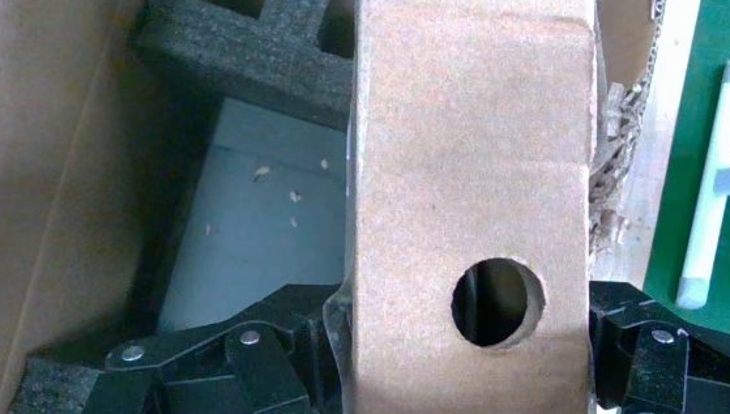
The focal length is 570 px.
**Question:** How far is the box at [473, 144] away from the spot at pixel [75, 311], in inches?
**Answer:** approximately 15.9 inches

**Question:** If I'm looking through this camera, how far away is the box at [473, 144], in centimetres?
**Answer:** approximately 11.6 centimetres

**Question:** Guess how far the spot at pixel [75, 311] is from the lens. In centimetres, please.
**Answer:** approximately 43.5 centimetres

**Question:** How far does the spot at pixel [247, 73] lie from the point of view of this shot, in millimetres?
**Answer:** approximately 406 millimetres

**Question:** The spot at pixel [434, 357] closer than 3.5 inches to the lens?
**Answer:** no

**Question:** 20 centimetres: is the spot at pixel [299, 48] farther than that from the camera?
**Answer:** yes

